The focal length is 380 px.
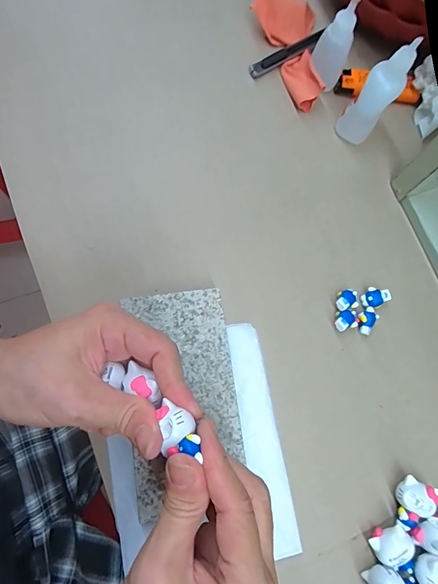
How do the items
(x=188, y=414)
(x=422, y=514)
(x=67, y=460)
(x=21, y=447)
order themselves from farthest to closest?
(x=67, y=460), (x=21, y=447), (x=422, y=514), (x=188, y=414)

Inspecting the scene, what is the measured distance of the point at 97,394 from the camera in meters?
0.189

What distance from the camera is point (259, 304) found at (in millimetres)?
307

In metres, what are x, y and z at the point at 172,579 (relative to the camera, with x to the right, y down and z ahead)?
(-0.020, 0.123, 0.161)

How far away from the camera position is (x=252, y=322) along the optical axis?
30.0 cm

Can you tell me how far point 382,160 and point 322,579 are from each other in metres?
0.339

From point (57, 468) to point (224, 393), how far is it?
0.238 meters

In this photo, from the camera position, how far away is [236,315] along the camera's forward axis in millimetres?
301

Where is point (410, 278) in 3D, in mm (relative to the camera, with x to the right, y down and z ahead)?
(161, -12, 318)

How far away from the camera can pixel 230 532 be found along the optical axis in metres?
0.168

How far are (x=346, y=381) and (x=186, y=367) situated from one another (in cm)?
12.9

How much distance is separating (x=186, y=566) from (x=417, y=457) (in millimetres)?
206

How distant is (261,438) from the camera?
0.279m

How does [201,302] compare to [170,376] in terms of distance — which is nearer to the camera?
[170,376]

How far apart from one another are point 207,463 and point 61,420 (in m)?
0.073

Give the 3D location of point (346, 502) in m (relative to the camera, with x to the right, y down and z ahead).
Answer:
(0.092, 0.152, 0.273)

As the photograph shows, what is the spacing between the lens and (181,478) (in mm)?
177

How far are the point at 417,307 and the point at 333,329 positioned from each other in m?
0.072

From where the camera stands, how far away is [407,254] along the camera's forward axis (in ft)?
1.064

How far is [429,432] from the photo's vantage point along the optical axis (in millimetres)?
295

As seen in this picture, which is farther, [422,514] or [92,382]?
[422,514]

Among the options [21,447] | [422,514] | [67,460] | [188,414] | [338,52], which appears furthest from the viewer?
[67,460]

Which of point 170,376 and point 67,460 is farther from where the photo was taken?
point 67,460
